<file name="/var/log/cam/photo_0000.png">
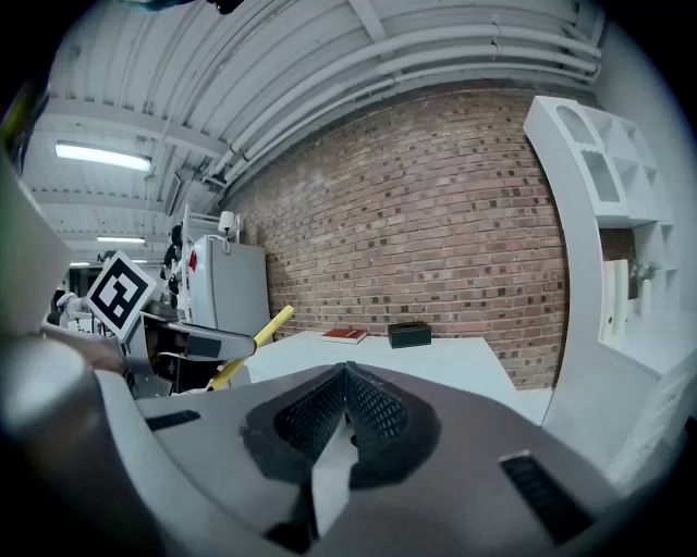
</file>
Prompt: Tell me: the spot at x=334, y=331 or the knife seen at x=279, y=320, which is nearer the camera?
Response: the knife seen at x=279, y=320

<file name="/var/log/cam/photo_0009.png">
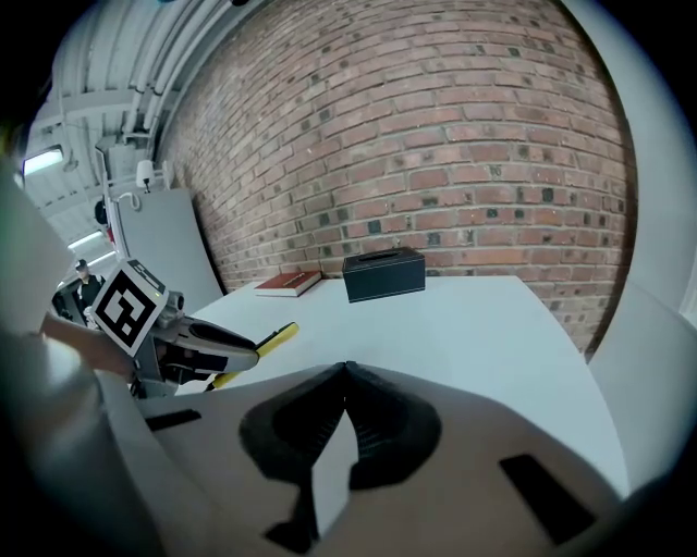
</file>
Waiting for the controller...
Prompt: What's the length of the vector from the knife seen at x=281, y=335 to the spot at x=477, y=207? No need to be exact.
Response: roughly 0.54 metres

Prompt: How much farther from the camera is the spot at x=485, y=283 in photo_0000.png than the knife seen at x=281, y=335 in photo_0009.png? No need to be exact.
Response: 0.50 metres

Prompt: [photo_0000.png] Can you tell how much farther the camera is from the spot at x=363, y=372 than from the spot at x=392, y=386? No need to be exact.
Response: roughly 0.02 metres

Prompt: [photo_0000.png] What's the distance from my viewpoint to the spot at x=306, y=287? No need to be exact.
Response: roughly 1.24 metres

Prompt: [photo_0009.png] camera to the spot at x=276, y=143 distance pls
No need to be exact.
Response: roughly 0.49 metres

